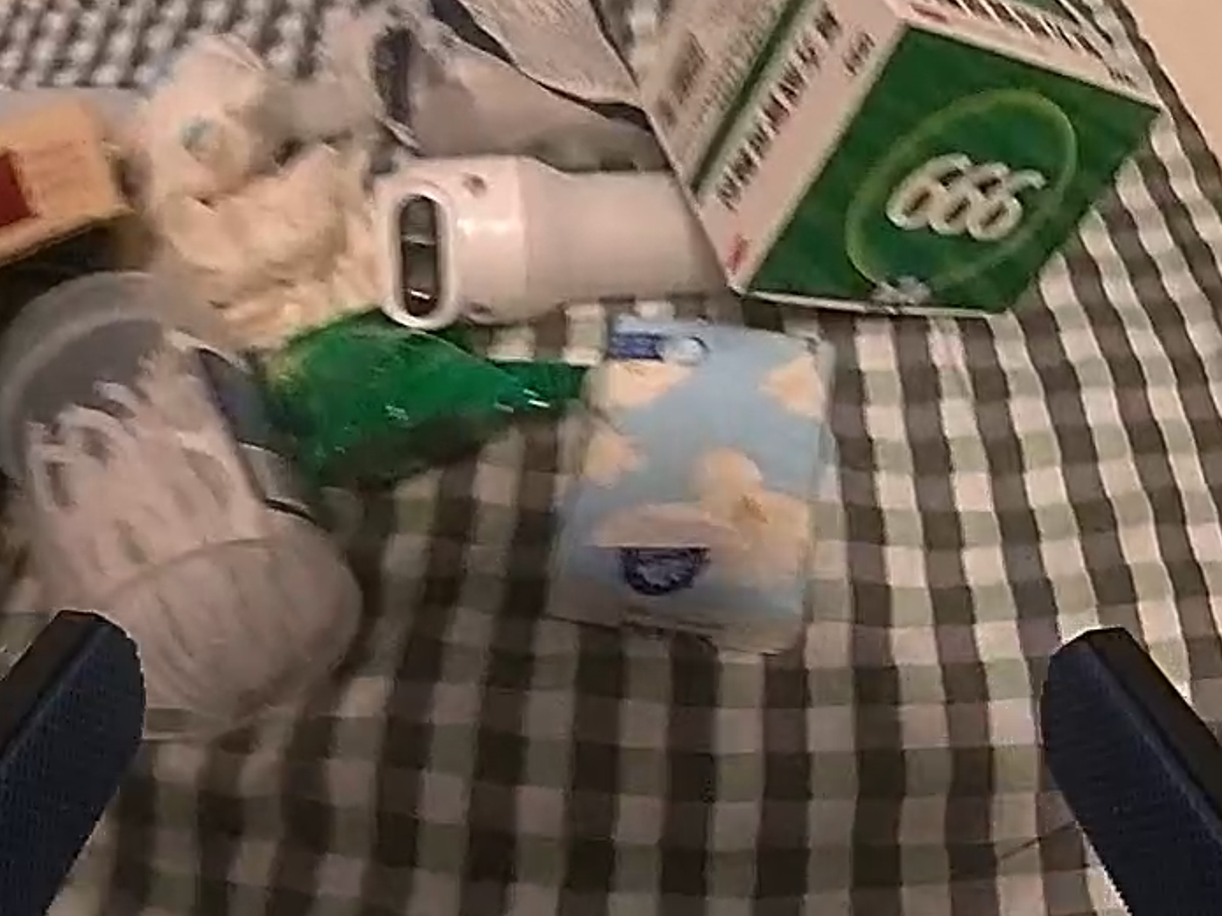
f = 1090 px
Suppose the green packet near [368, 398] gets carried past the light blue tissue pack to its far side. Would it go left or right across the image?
right

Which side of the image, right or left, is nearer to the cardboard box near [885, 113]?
right

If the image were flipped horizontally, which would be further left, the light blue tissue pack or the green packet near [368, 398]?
the light blue tissue pack

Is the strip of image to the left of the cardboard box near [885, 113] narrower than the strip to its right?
no

